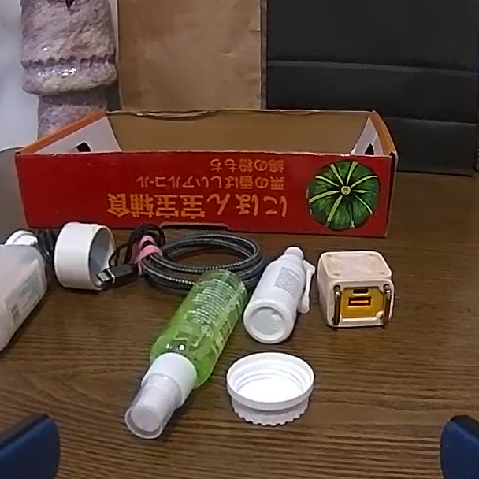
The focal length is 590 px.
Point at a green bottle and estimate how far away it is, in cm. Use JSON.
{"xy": [187, 350], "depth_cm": 28.5}
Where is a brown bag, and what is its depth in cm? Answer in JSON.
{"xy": [191, 30], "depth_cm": 71.9}
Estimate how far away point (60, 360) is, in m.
0.322
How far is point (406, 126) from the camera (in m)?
0.670
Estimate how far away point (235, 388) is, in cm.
27.2
